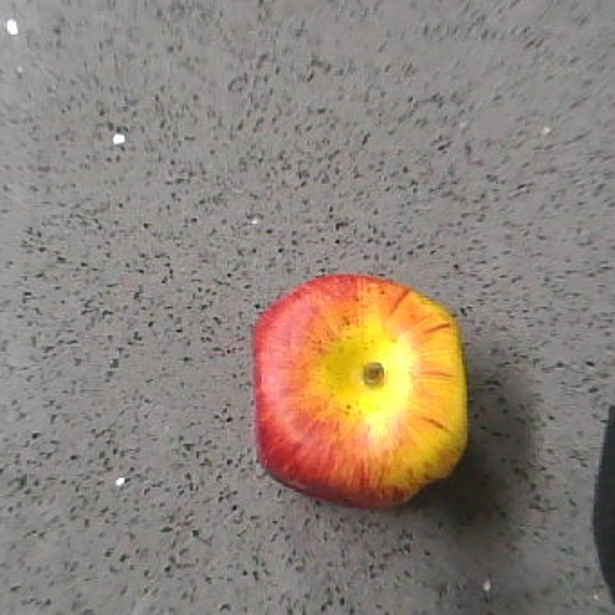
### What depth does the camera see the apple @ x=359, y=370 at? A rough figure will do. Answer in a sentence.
From where the picture was taken, the apple @ x=359, y=370 is about 25 centimetres away.

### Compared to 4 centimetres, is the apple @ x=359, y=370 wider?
yes

